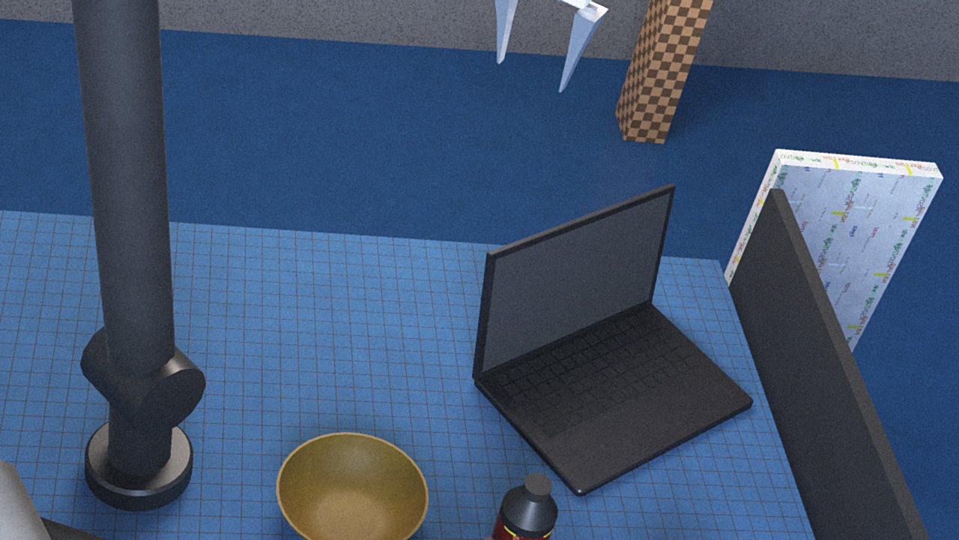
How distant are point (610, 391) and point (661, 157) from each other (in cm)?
200.6

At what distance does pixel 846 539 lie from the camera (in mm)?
1675

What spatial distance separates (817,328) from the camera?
70.37 inches

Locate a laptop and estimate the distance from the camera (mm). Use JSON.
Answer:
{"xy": [595, 346], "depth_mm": 1827}

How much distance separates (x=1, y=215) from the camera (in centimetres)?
181.5

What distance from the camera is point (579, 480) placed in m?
1.655

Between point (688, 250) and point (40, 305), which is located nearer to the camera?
point (40, 305)

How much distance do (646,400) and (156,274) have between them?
706mm

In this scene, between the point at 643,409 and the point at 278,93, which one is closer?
the point at 643,409

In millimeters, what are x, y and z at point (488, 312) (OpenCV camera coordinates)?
(10, 51, 1689)

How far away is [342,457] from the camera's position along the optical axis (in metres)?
1.596

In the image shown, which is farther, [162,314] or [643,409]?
[643,409]

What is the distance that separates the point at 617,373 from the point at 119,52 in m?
0.878

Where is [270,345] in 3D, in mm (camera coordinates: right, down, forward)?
(-258, 93, 1737)

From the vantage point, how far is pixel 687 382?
1.812 metres

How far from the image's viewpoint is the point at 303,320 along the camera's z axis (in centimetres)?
177.9

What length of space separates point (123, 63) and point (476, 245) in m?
0.880

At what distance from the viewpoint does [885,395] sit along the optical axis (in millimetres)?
3183
